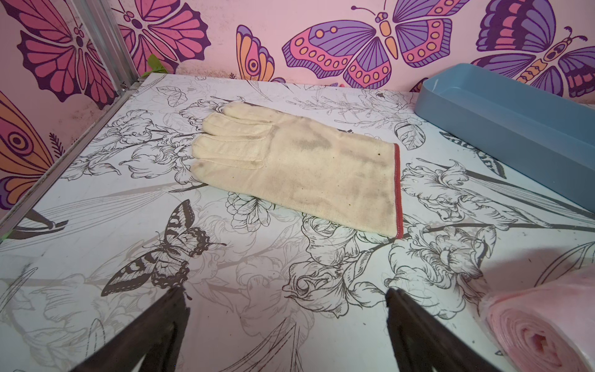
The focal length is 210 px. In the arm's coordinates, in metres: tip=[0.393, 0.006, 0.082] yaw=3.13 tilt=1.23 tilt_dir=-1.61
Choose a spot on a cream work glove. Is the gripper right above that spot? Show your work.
Cream work glove: at (267, 154)
Going straight down, the gripper lands at: (281, 333)
Offset right in the picture ≈ -0.021 m
Offset up in the picture ≈ 0.156 m
Picture right, in the arm's axes = (cos(yaw), sin(yaw)) = (cos(3.13), sin(3.13)) = (-1.000, 0.012)
Picture up, in the arm's axes = (-sin(yaw), cos(yaw)) = (-0.012, -1.000)
Move = offset right × picture right + offset up × picture up = -0.021 × (-1.000, 0.012) + 0.156 × (-0.012, -1.000) = (0.019, -0.156) m
New position = tip + move = (0.393, 0.006) + (0.019, -0.156) = (0.412, -0.150) m
Length of the move = √(0.019² + (-0.156)²) = 0.157 m
Lined up (within 0.02 m)? 0.157 ≥ 0.02, so no
